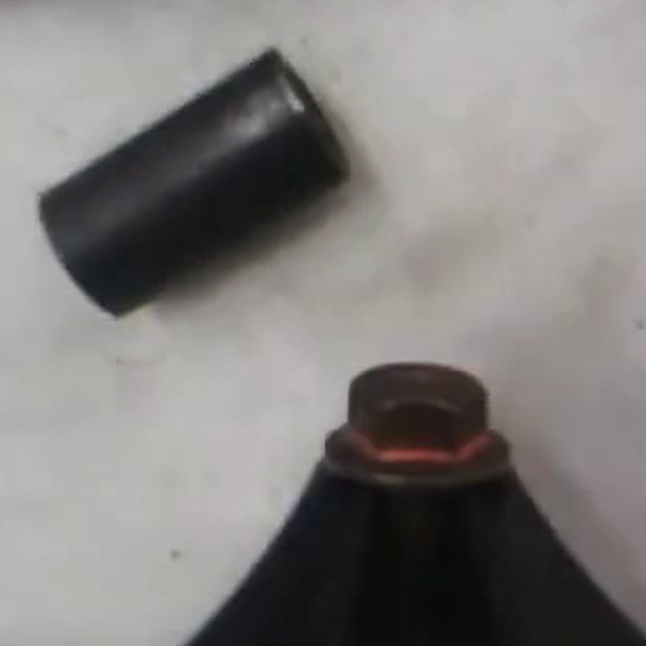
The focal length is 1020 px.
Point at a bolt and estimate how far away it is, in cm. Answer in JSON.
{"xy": [419, 417], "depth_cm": 10.6}
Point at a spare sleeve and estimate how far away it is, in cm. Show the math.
Location: (192, 182)
Edge pixels: (64, 270), (319, 107)
Span in pixels = √((319 − 64)² + (270 − 107)²) = 303 px
Physical span ≈ 3.7 cm
Distance = focal length × physical span ÷ span in pixels = 1020 × 3.7 ÷ 303 = 12.5 cm
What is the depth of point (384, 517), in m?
0.101
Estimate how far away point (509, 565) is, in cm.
9.1
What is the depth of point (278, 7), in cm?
13.8
